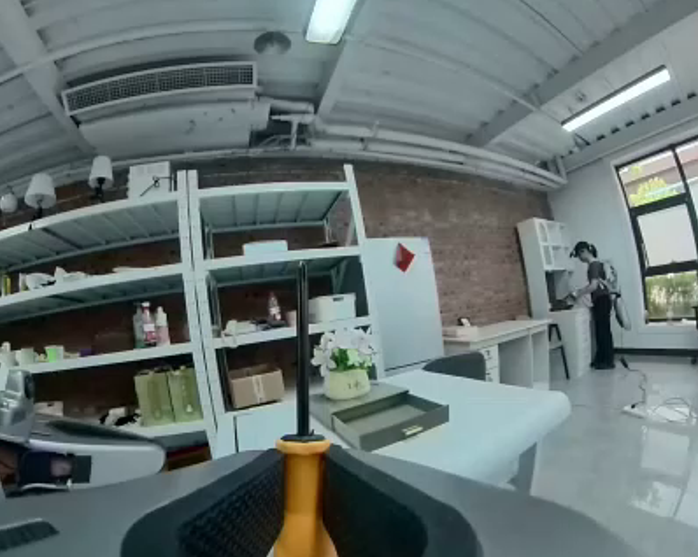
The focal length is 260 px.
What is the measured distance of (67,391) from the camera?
3.822ft

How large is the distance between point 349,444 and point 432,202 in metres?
2.761

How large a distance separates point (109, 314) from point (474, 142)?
403.8 centimetres

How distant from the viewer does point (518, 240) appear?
3304 mm

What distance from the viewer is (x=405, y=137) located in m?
2.324

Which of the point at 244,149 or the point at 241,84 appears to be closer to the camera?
the point at 241,84

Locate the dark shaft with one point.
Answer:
(304, 340)

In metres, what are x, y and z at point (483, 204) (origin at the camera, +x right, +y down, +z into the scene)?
(1.635, -0.927, 3.154)

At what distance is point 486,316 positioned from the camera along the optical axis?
2.850 metres

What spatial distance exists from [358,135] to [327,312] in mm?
1548

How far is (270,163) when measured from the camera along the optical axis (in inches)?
86.47

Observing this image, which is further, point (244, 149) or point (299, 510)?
point (244, 149)

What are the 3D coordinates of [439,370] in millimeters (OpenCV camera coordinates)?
(413, 399, 1131)

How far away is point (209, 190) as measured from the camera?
4.419 ft

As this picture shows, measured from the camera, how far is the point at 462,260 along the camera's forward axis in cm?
283.7

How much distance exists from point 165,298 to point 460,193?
3161mm

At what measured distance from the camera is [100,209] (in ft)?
3.555

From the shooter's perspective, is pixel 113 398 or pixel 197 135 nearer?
pixel 113 398

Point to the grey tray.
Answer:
(393, 419)
